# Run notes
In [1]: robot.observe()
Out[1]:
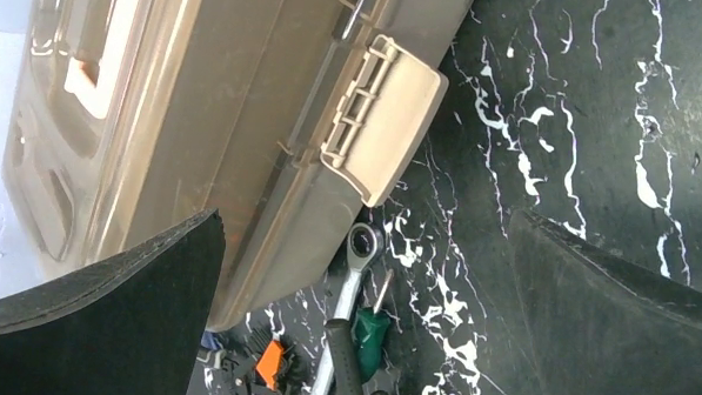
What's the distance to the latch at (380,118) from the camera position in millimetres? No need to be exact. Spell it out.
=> Three hundred millimetres
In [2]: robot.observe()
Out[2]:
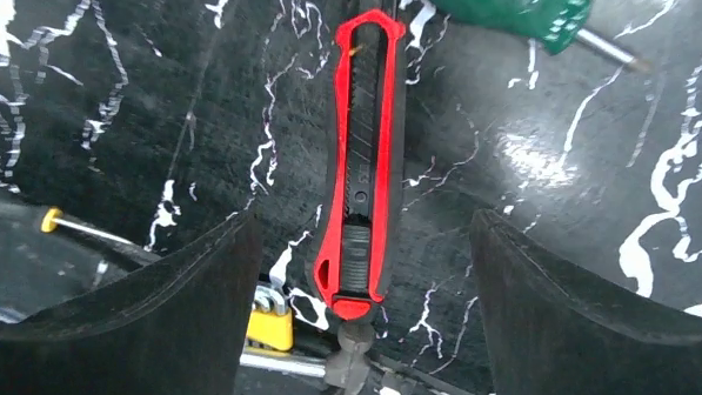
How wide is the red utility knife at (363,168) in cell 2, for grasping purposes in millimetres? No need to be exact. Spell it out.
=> Thirty-one millimetres
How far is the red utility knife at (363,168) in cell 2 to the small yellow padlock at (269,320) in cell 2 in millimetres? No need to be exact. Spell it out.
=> One hundred one millimetres
